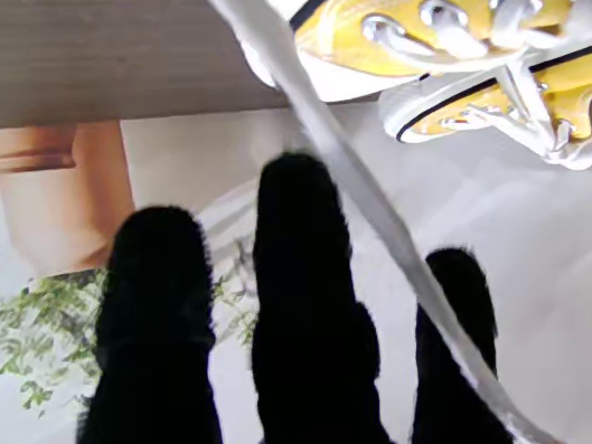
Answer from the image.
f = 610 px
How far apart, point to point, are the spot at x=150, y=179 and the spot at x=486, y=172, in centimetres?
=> Approximately 32.3 centimetres.
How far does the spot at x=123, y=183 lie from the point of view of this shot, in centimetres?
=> The spot at x=123, y=183 sits about 49.6 centimetres away.
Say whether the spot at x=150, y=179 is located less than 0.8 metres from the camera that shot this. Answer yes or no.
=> Yes.
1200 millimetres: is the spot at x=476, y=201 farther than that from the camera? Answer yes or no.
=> No.
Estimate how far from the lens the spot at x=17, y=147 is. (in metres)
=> Roughly 0.472 metres from the viewpoint.
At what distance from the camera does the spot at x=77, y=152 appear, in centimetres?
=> It's 48.4 centimetres away.
